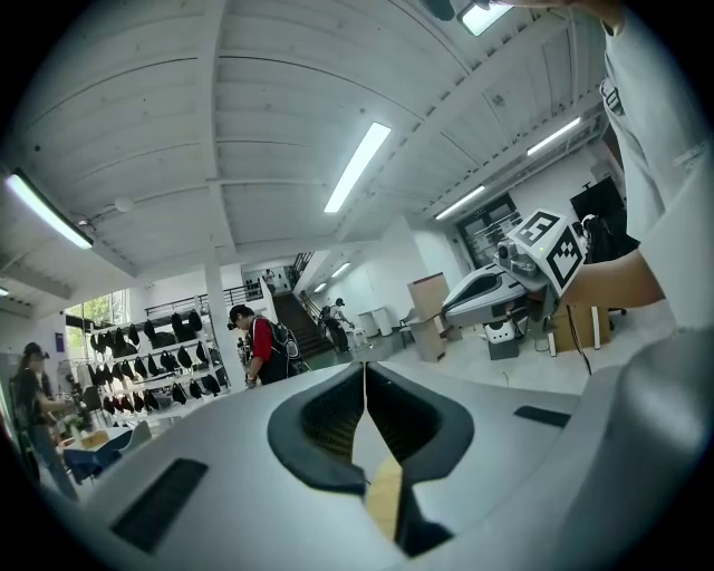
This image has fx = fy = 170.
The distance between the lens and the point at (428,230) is 3.856 meters.
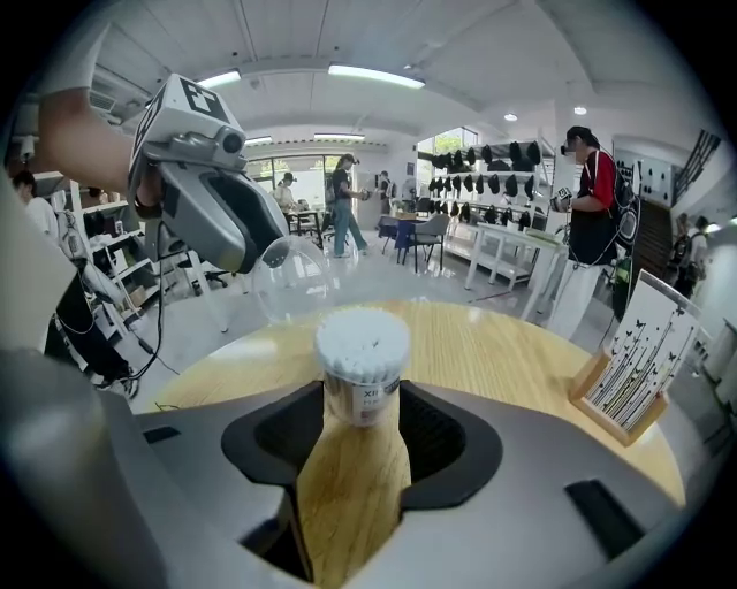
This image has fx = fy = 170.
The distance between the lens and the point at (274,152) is 3.976 meters.
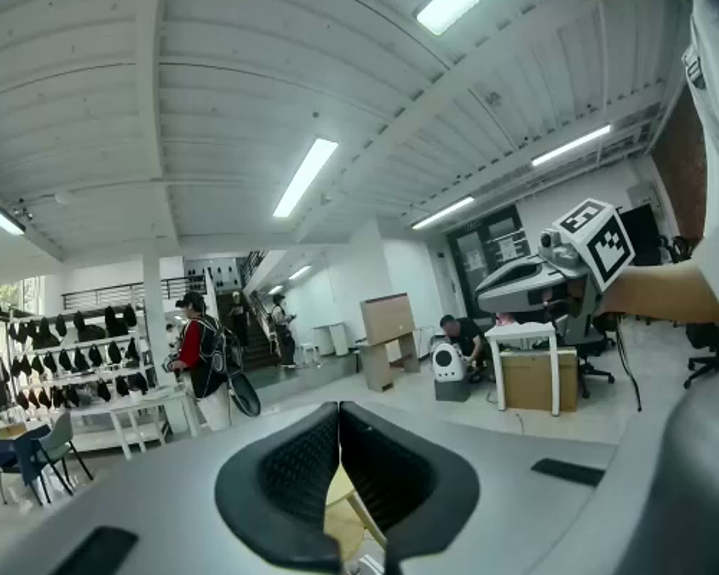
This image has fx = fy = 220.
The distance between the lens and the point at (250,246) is 3.374 meters.
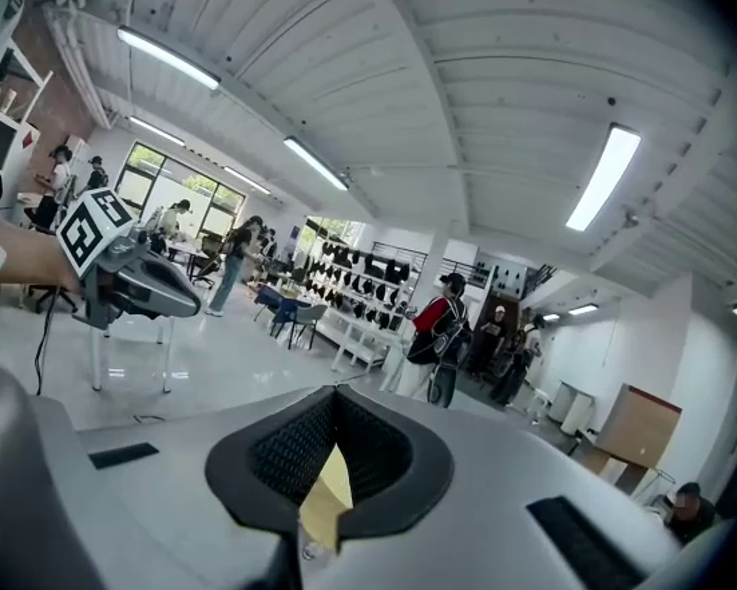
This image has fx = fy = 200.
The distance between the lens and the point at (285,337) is 3.046 meters.
